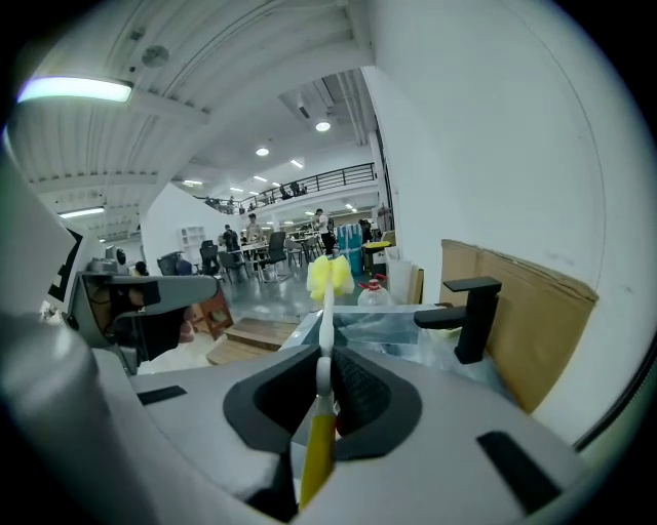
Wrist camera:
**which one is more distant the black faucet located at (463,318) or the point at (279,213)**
the point at (279,213)

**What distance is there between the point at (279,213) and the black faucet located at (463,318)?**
7.31 m

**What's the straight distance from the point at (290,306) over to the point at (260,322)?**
0.47 m

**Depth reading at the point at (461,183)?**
0.37 m

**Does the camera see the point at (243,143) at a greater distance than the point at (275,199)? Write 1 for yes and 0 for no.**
0

